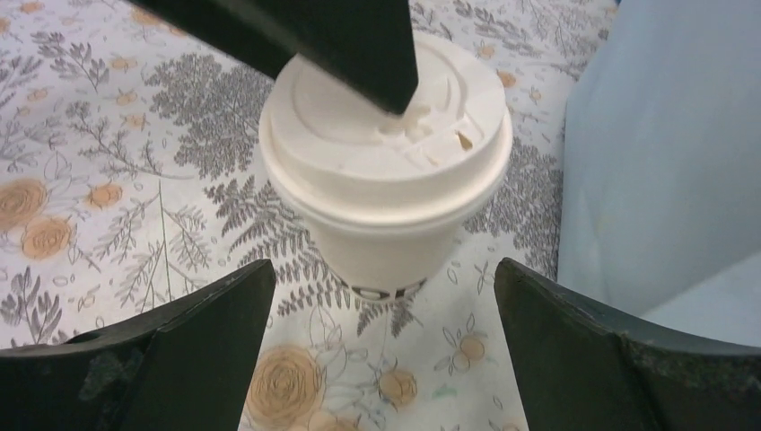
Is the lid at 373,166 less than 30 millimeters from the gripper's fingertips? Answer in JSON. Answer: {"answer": false}
